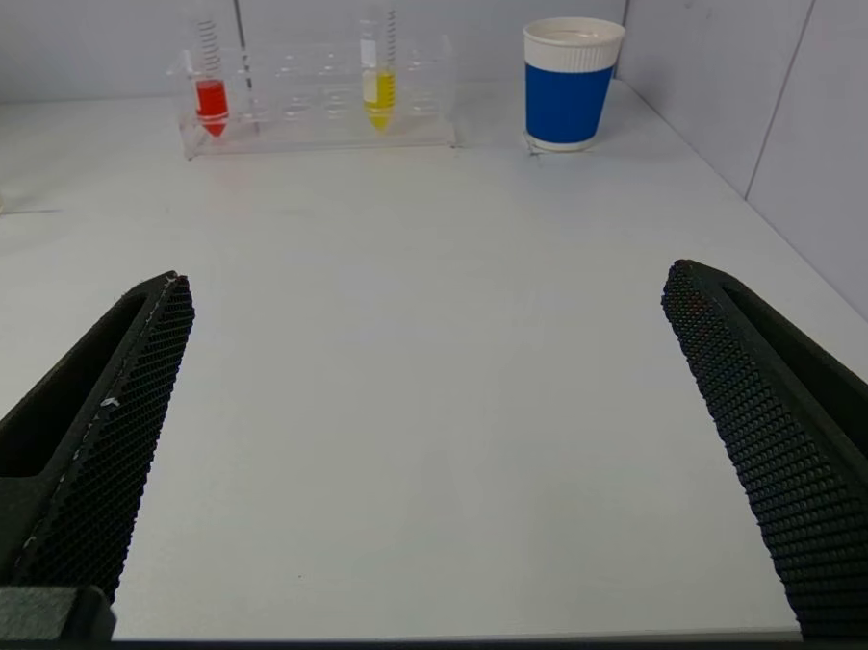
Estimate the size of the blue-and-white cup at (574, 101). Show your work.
Actual size ≈ 11.0 cm
Edge pixels: (574, 17), (574, 150)
Apparent size = 150 − 17 = 133 px
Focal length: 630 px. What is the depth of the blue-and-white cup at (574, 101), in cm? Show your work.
Depth = focal length × actual size / apparent size = 630 × 11.0 / 133 = 52.1 cm
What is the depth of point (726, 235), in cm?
41.1
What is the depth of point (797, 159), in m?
0.39
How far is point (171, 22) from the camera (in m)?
0.65
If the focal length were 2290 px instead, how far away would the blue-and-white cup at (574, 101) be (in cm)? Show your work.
Depth = focal length × actual size / apparent size = 2290 × 11.0 / 133 = 189.4 cm
